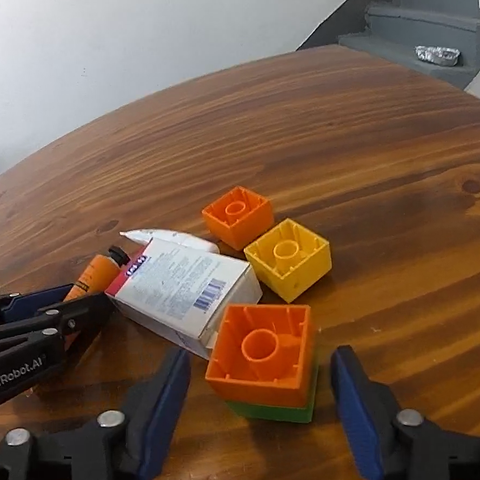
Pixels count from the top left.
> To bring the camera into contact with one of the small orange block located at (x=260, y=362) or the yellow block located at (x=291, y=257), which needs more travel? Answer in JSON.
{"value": "the yellow block"}
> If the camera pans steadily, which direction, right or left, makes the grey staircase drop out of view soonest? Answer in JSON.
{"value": "left"}
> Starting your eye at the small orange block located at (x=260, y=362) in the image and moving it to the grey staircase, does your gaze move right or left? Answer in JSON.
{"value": "right"}
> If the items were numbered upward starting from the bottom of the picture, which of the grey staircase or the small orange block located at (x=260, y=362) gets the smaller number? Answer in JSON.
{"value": "the small orange block"}
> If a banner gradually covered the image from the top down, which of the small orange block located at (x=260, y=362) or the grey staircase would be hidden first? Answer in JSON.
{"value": "the grey staircase"}
